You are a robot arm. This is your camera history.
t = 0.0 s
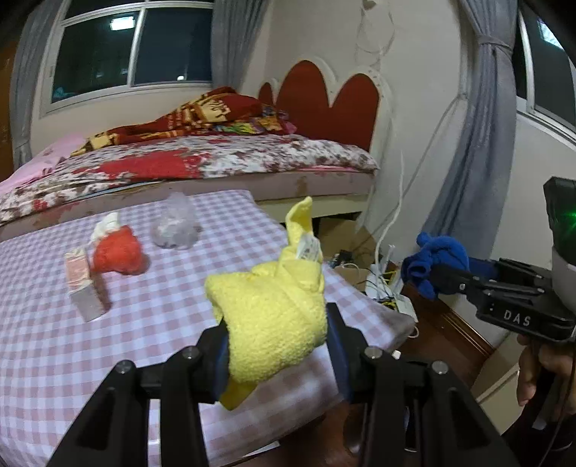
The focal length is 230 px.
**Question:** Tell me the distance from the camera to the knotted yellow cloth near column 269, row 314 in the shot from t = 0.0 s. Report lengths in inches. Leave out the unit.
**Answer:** 3.8

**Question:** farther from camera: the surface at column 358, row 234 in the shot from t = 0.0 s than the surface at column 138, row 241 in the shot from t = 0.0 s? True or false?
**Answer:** true

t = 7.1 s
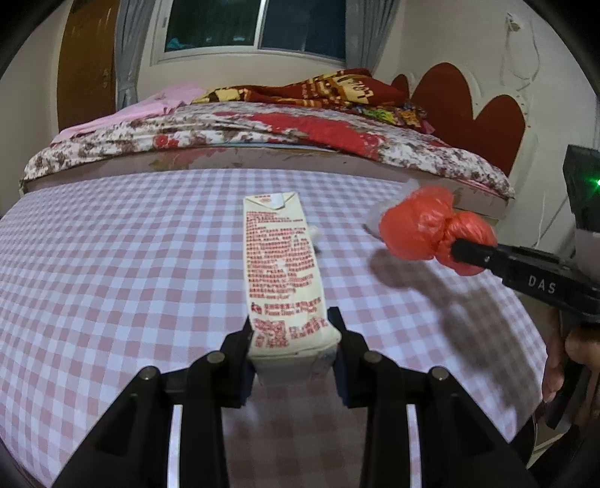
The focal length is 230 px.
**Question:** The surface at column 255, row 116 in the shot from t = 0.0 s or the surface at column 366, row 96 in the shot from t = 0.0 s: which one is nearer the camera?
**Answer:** surface at column 366, row 96 in the shot from t = 0.0 s

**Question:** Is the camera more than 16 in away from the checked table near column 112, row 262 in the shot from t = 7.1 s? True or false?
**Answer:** false

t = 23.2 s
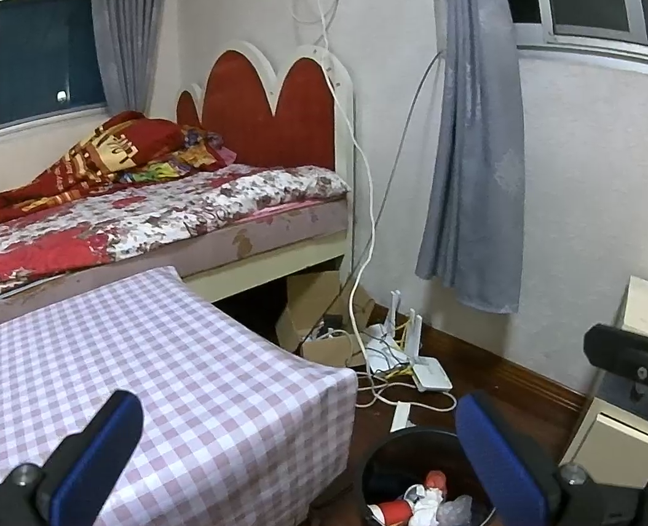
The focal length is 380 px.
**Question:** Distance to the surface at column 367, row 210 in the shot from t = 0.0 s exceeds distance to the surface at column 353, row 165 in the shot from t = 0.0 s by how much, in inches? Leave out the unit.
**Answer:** 8.3

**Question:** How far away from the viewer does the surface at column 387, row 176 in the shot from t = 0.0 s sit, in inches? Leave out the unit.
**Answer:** 40.4

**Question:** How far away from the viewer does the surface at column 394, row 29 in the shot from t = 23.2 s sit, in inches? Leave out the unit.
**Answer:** 39.3

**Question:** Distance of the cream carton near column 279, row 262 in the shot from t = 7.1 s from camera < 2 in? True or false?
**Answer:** false

